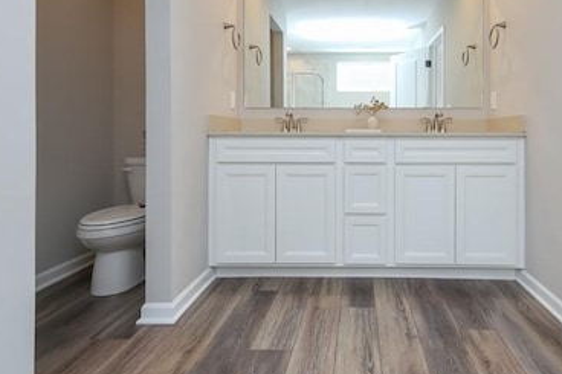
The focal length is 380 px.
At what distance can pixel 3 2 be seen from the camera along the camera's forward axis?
3.34ft

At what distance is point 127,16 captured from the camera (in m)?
2.95

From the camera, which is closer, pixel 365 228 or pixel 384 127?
pixel 365 228

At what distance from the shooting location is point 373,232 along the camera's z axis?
7.35 feet

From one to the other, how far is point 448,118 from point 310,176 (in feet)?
3.78

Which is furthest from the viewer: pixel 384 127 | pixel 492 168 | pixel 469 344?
pixel 384 127

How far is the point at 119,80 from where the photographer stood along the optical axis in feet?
9.93

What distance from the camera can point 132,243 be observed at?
7.71 ft

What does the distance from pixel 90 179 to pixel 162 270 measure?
124 cm

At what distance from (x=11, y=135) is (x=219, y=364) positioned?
1035mm

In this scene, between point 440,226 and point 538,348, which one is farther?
point 440,226

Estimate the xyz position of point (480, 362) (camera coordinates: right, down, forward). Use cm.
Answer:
(76, 65, 142)

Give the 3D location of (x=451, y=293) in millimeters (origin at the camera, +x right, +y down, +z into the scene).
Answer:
(938, 573, 2035)

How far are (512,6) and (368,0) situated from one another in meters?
1.02

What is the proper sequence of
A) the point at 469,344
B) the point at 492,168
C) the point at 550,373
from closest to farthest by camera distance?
the point at 550,373 < the point at 469,344 < the point at 492,168

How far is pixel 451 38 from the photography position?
2.49m

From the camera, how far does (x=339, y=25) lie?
2.69m

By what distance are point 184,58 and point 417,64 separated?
1.63m

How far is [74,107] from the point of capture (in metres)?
2.72

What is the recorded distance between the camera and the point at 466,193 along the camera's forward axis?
2.08 meters

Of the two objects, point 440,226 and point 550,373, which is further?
point 440,226

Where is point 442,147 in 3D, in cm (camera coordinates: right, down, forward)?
(95, -23, 209)

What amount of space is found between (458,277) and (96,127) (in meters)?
2.58
